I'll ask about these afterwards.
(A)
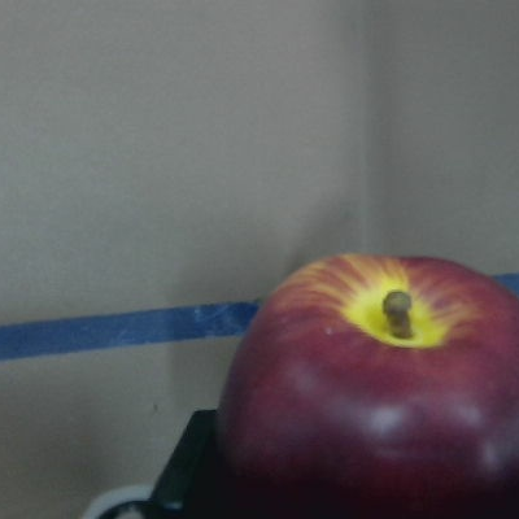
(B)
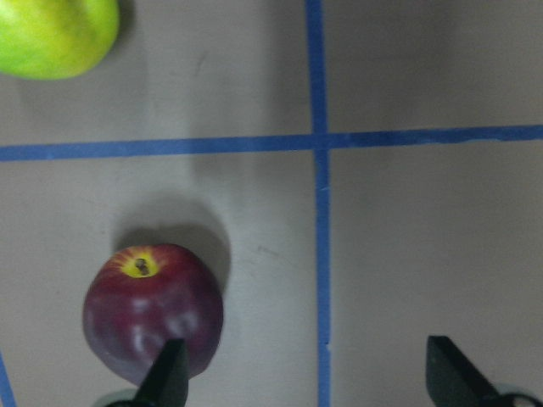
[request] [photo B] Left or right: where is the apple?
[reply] Left.
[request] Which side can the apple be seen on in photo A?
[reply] Right.
